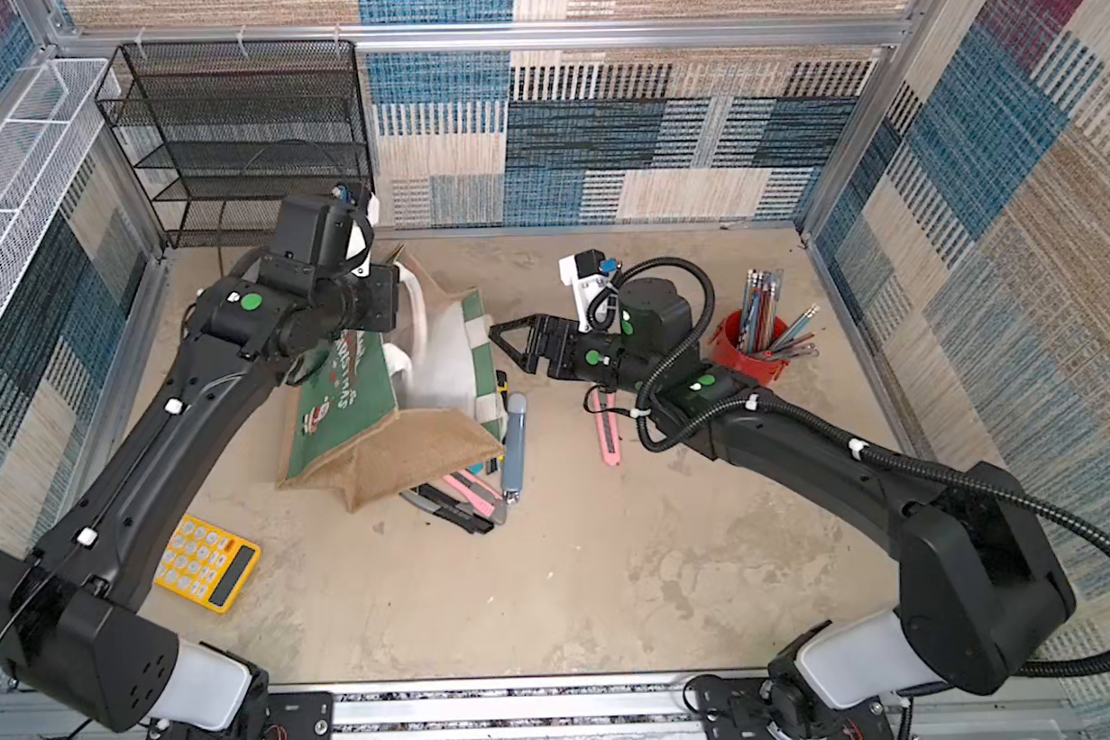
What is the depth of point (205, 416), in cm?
47.3
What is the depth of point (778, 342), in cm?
95.3
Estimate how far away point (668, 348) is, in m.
0.648
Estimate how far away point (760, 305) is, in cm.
95.0
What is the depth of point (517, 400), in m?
1.008
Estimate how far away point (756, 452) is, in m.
0.582
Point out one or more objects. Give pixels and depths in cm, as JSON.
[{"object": "black wire mesh shelf", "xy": [208, 147], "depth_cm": 112.4}, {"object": "pencils in cup", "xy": [760, 290], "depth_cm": 94.8}, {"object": "red pencil cup", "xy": [728, 342], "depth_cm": 93.5}]
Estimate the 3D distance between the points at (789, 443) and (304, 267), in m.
0.420
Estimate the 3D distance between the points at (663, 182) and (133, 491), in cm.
101.5
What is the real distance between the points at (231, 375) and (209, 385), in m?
0.016
